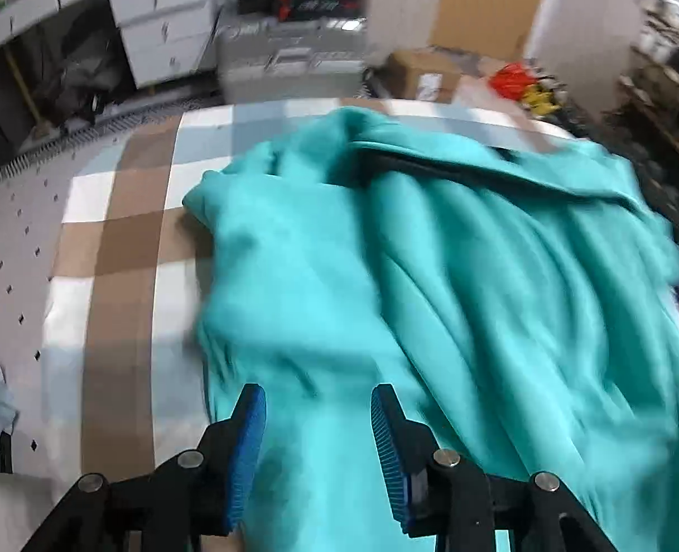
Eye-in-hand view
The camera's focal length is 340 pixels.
quick q: point [102, 278] under 400mm from the cam? Yes or no? yes
is point [135, 245] further away than 400mm from cam
Yes or no? no
How far is point [514, 291] from me, looking through this camera? about 163mm
What's the z-distance of point [203, 138] from the camera? about 290mm
Estimate the camera's range to point [424, 244]. about 171mm
